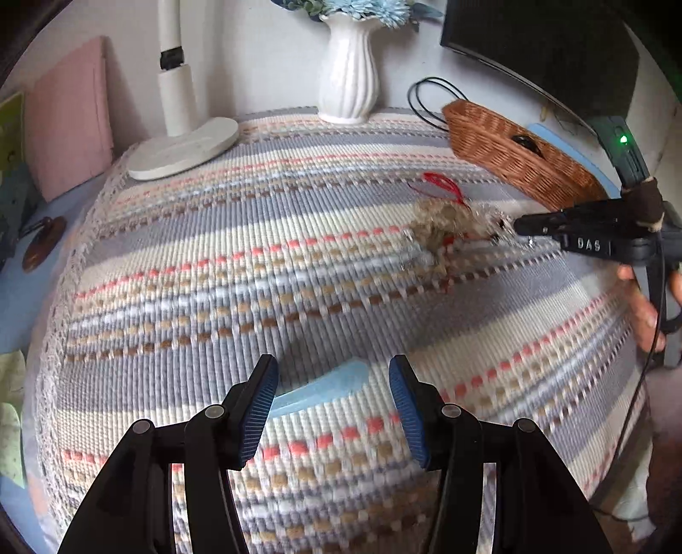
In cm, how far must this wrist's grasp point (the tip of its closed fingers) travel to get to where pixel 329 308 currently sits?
3.3

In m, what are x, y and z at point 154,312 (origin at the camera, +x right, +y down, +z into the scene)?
(-0.115, 0.014, 0.139)

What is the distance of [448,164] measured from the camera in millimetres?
282

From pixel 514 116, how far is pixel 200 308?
30.61 inches

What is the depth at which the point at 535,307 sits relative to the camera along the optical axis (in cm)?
16.5

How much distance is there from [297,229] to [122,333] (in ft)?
0.48

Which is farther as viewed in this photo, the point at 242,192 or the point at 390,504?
the point at 242,192

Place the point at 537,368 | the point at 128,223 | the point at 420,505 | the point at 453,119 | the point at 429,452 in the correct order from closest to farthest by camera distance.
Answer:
the point at 429,452, the point at 420,505, the point at 537,368, the point at 128,223, the point at 453,119

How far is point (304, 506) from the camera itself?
0.293 feet

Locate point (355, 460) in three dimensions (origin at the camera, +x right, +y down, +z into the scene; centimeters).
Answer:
(0.9, 8.0, 10.5)

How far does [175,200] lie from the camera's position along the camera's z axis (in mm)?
203

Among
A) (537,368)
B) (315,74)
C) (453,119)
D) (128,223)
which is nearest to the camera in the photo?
(537,368)

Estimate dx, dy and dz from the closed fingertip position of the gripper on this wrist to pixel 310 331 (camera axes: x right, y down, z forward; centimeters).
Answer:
(-1.4, -1.2, 1.3)

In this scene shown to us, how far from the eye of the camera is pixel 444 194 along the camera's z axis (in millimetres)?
238

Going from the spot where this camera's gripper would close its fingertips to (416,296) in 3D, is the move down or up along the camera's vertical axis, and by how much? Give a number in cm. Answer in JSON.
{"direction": "up", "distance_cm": 3.1}

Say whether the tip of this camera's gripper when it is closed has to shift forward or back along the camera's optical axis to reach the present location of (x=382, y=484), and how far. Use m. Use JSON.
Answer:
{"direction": "back", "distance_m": 0.033}

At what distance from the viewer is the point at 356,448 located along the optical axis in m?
0.11

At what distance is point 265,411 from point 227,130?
0.33 m

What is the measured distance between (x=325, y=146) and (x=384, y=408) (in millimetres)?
277

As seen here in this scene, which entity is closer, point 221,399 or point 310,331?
point 221,399

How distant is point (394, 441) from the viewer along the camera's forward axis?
11.1 centimetres

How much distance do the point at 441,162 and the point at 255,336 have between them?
295 mm

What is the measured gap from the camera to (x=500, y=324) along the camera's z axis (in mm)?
154

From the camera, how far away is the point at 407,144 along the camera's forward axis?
302 mm

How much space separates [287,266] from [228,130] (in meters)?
0.23

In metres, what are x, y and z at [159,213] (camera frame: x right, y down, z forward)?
(-0.161, -0.070, 0.193)

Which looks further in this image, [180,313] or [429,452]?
[180,313]
